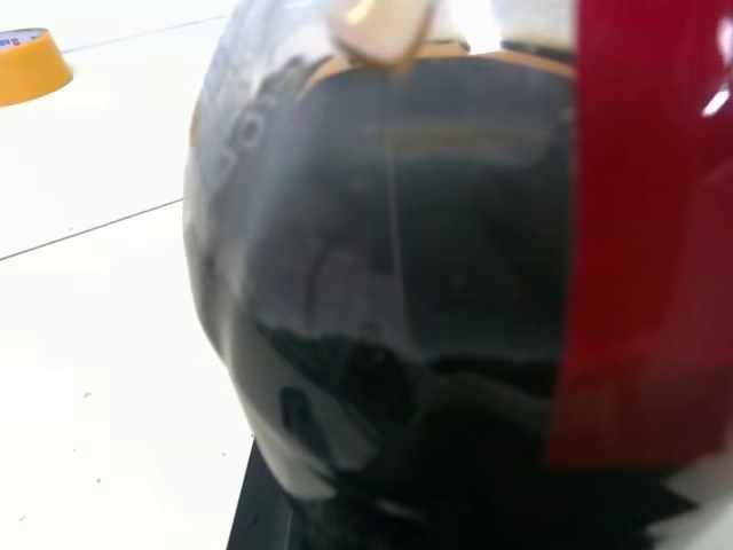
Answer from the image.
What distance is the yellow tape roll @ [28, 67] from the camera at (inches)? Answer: Approx. 14.8 in.
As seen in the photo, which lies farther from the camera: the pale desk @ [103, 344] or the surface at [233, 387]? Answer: The pale desk @ [103, 344].
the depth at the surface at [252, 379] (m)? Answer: Approx. 0.097 m.
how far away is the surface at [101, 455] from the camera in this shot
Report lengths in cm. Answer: Approx. 13.4 cm.
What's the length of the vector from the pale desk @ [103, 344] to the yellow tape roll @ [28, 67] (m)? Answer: Approx. 0.348 m.
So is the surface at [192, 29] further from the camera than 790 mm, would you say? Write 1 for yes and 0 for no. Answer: 0
